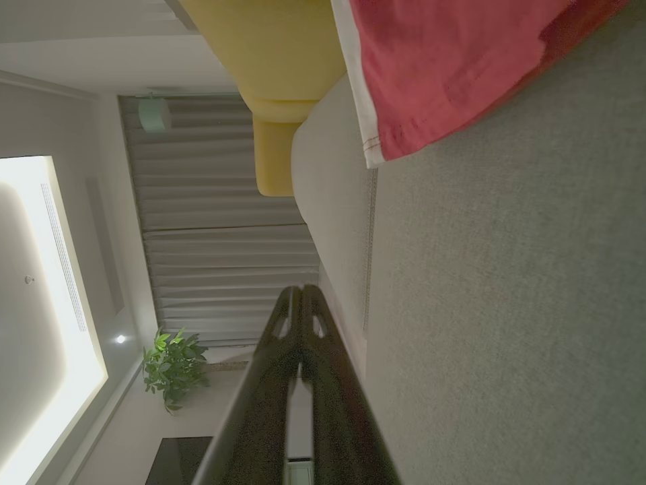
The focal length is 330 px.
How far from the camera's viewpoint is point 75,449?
8.235 feet

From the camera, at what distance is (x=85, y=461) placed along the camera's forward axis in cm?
243.0

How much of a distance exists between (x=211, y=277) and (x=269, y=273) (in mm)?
696

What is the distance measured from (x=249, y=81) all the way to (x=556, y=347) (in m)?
1.17

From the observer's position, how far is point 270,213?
3.81m

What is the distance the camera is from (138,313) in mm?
3830

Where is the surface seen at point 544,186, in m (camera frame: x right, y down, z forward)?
(0.095, -0.024, 0.151)

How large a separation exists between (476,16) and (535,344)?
0.14m

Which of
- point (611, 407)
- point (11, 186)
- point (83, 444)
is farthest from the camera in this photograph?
point (83, 444)

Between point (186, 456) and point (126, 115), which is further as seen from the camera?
point (126, 115)

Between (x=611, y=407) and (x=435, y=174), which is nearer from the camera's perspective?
(x=611, y=407)

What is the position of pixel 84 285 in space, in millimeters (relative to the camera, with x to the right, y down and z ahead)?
(-2261, 399, 2946)

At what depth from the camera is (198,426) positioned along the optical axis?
2846 millimetres

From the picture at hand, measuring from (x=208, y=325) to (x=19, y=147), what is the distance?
2572mm

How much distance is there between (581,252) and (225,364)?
394.1cm

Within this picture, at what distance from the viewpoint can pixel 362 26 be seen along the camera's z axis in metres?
0.19

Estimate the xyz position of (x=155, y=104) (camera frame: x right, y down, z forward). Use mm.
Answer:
(-1491, -1229, 2930)

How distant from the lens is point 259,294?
400.5 centimetres

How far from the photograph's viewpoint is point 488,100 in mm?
150

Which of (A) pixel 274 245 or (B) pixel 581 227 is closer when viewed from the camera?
(B) pixel 581 227

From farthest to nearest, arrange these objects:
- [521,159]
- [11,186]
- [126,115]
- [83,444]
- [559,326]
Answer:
[126,115]
[83,444]
[11,186]
[521,159]
[559,326]

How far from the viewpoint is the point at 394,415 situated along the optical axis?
0.31 m

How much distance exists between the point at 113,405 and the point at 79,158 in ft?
7.96
